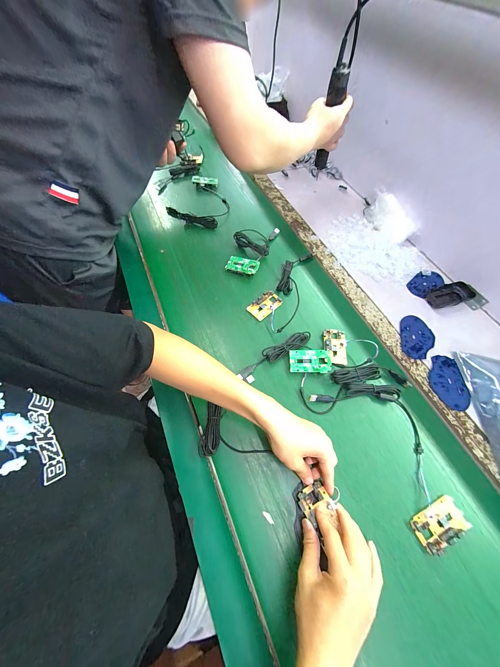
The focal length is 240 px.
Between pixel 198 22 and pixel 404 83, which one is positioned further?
pixel 404 83

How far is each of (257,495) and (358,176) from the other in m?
1.017

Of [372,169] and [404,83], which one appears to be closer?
[404,83]

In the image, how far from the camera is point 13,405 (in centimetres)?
19.5

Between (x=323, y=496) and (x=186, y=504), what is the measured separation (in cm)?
20.4

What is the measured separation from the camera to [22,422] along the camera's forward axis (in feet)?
0.636

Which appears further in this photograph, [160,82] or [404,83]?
[404,83]

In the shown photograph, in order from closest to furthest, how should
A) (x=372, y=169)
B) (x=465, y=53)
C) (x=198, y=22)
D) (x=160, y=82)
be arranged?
1. (x=198, y=22)
2. (x=160, y=82)
3. (x=465, y=53)
4. (x=372, y=169)

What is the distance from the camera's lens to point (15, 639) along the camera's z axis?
0.142 m

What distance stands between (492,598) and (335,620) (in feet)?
0.835

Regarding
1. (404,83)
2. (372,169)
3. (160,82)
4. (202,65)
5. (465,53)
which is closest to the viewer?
(202,65)

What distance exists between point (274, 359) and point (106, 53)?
1.760ft

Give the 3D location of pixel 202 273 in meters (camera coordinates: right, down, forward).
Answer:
(-0.118, -0.147, 0.583)

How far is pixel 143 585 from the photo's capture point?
26.4cm

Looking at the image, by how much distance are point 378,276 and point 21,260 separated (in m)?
0.761

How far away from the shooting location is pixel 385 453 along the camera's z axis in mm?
404

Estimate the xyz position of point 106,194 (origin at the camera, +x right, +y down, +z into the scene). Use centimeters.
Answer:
(-26.8, -26.0, 44.1)

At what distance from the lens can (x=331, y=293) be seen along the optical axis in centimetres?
57.1

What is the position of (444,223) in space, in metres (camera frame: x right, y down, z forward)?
(0.502, -0.283, 0.610)

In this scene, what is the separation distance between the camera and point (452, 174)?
56.5 centimetres

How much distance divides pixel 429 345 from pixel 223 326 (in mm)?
451

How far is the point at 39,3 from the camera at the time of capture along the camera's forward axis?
0.963 ft

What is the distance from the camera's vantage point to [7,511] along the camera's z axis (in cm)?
16.0
